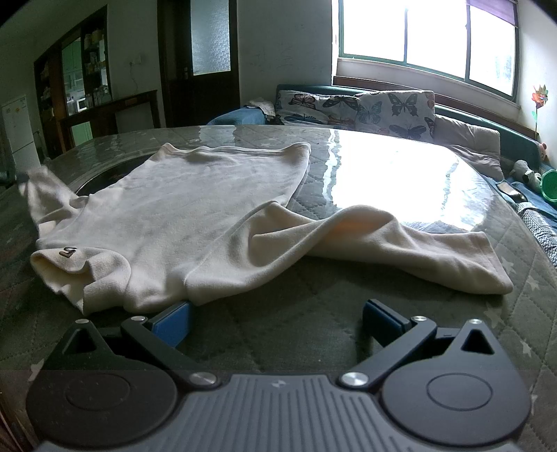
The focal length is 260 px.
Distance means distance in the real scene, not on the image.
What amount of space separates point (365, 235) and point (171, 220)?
18.2 cm

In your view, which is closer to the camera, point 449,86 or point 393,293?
point 393,293

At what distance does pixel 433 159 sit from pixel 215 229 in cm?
43.9

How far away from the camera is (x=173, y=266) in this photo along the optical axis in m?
0.19

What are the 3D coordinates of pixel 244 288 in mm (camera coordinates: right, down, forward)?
(-21, 28, 156)

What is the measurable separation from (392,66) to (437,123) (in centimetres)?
95.9

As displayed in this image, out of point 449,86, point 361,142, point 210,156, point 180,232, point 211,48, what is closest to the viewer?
point 180,232

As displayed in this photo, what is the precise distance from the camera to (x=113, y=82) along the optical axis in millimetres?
2075

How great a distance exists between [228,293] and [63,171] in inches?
24.29

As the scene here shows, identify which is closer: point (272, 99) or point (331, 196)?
point (331, 196)

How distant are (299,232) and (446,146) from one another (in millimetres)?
1782

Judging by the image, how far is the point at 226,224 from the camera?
0.23 m

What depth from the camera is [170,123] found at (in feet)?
7.51

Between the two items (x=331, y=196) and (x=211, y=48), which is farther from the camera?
(x=211, y=48)

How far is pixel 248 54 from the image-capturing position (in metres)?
1.72

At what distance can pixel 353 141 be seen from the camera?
0.48m

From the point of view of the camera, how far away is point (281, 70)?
1.75 metres

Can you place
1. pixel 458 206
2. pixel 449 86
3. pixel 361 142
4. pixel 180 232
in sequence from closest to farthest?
pixel 180 232
pixel 458 206
pixel 361 142
pixel 449 86

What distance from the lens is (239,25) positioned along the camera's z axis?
156.2 centimetres

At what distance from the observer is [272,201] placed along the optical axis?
0.744 feet

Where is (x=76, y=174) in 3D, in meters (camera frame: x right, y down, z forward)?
(-0.435, -0.147, 0.415)

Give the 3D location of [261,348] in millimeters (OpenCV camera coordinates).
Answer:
(-10, 60, 138)

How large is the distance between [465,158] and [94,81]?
13.390 ft
